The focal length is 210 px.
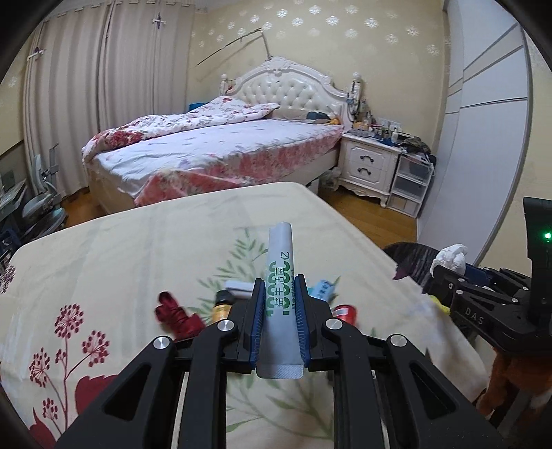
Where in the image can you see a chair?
(41, 203)

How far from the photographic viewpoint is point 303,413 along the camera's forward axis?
4.69 inches

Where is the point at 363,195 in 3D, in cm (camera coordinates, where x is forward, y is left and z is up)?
(183.5, -78.1, 33.8)

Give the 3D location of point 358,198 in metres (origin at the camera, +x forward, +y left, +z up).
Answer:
(1.868, -0.739, 0.309)

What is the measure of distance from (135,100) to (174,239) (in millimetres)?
2904

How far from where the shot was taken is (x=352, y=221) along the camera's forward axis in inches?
61.28

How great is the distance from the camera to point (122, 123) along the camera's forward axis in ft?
6.160

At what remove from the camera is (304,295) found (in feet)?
0.334

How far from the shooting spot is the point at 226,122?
1.491 meters

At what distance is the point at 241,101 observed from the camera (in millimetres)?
2197

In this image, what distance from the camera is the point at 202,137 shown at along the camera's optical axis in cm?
97.7

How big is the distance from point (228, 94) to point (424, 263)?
3012mm

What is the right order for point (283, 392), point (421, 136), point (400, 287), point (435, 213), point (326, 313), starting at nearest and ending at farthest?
point (326, 313) → point (283, 392) → point (400, 287) → point (435, 213) → point (421, 136)

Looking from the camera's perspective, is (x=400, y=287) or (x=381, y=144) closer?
(x=400, y=287)

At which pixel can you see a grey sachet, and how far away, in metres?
(281,249), 0.131 metres

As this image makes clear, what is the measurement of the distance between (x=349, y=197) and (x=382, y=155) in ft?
1.668

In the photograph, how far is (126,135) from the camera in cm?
91.2

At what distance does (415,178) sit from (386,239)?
68.6 centimetres

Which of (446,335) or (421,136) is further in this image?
(421,136)

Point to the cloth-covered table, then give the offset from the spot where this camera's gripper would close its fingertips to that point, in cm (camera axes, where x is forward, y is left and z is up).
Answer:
(120, 249), offset (12.4, 23.9, 0.9)
